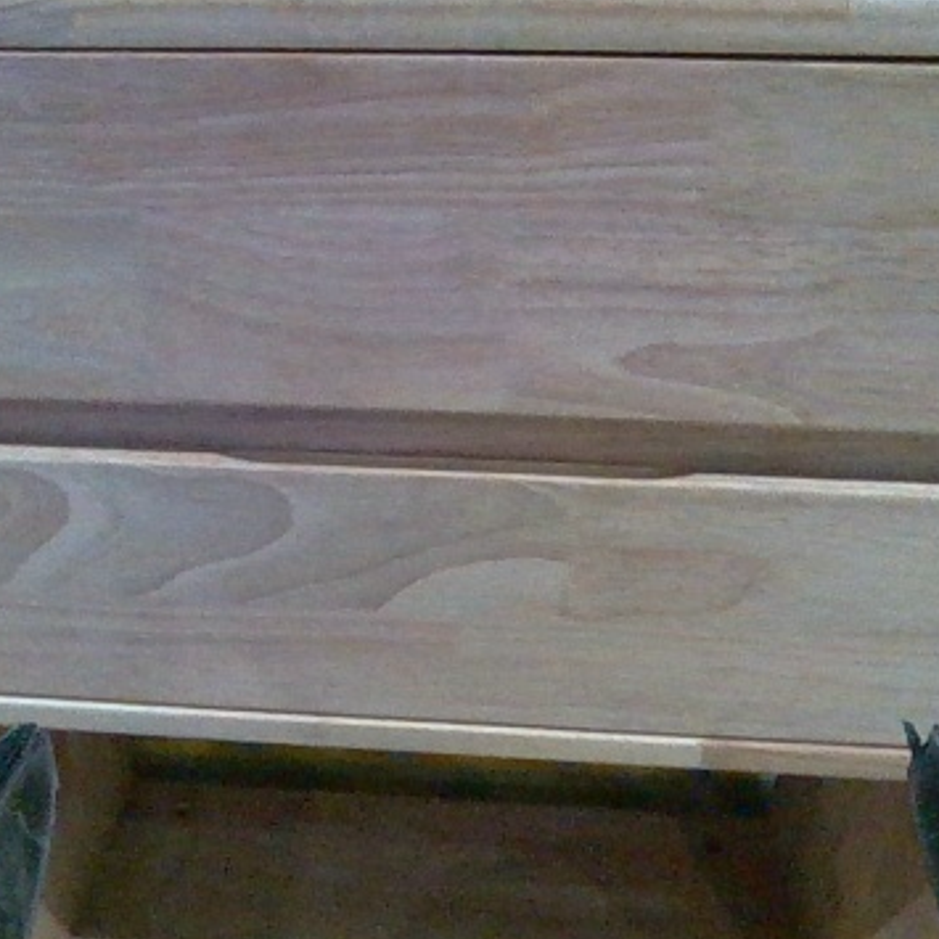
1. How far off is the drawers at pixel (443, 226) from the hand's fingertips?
0.301 meters
